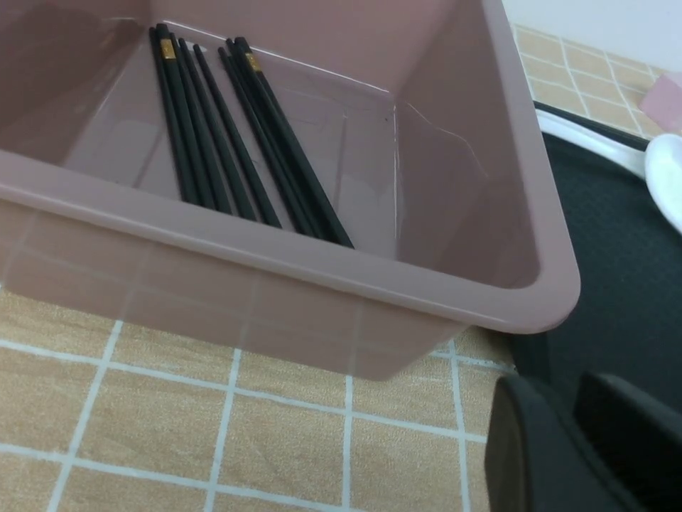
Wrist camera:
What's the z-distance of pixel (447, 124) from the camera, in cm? Around 34.8 cm.
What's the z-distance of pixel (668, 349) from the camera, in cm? Around 34.5 cm.
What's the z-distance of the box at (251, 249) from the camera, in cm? Around 17.4 cm.
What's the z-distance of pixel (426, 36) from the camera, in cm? Around 41.8 cm.
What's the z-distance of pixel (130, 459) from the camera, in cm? Around 21.3 cm.
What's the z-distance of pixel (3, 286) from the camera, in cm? Around 23.5 cm.
